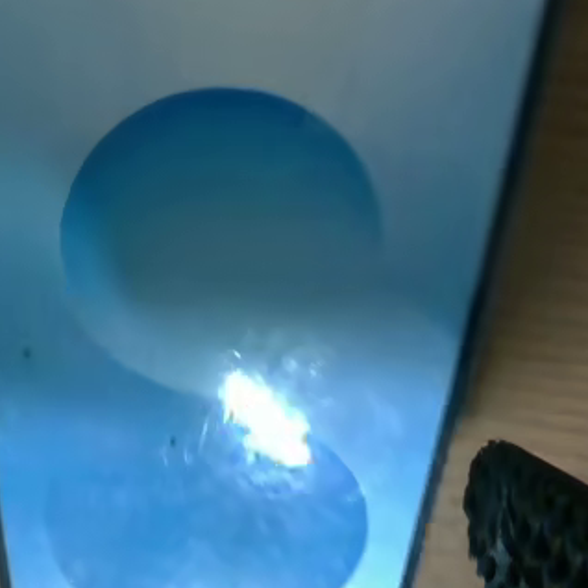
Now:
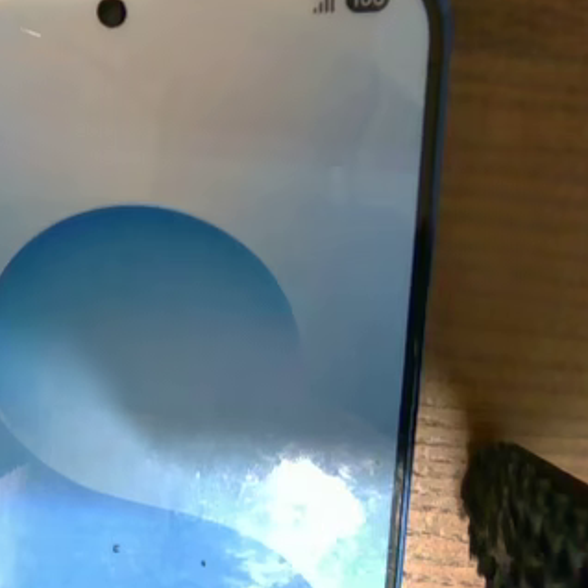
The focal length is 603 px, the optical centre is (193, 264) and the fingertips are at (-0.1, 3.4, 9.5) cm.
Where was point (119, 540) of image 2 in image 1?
[176, 435]
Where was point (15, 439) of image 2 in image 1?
[83, 325]
